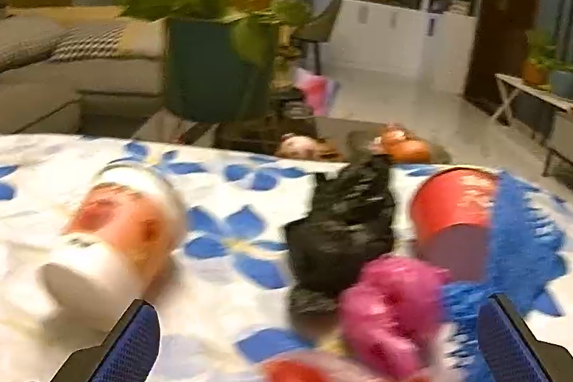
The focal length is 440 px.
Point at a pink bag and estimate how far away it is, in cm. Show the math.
Location: (394, 309)
Endpoints: (339, 301), (439, 329)
Size in the image = sqrt((439 - 339)^2 + (329 - 301)^2) = 104 px
Real size: about 5.5 cm
Depth = focal length * real size / size in the image = 440 * 5.5 / 104 = 23.3 cm
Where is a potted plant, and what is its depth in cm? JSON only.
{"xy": [216, 51], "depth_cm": 56.5}
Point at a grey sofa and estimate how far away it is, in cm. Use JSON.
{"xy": [4, 114], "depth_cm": 101.5}
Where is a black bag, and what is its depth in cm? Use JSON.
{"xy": [343, 229], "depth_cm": 26.4}
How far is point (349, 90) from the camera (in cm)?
357.1
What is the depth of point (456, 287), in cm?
21.1
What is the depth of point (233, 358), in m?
0.218
